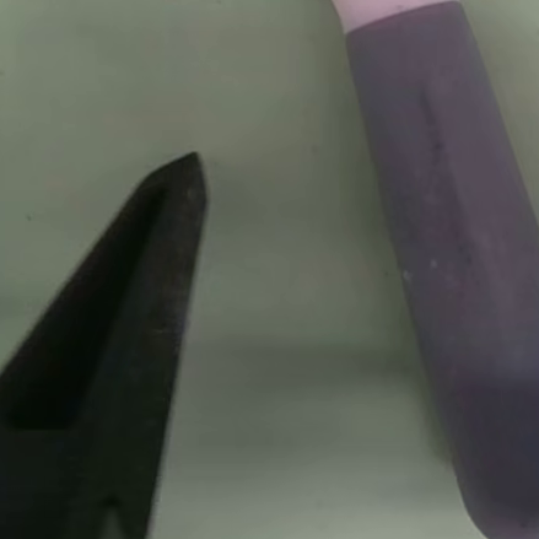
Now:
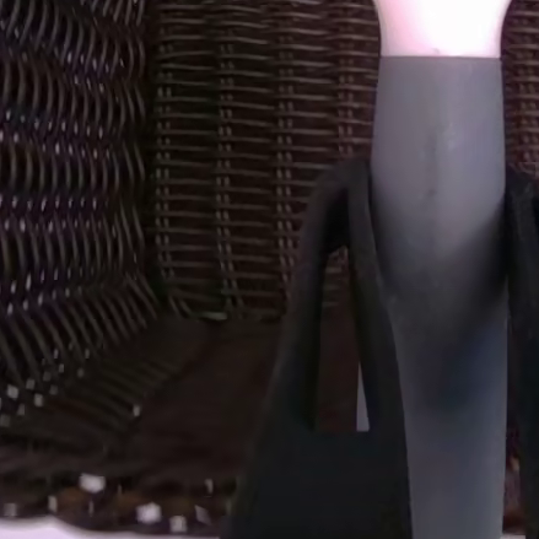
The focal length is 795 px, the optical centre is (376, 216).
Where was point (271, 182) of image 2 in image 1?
out of view
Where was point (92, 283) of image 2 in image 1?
out of view
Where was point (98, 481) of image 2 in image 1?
out of view
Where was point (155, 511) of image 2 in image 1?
out of view
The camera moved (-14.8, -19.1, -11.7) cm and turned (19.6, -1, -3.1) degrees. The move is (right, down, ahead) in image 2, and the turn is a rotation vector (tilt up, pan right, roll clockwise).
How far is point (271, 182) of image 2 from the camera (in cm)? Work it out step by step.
Same point in image 1: out of view, so can't triangulate
Depth by eye ≈ 26.8 cm
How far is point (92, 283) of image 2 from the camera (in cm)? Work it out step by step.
Same point in image 1: out of view, so can't triangulate
Depth by eye ≈ 23.9 cm
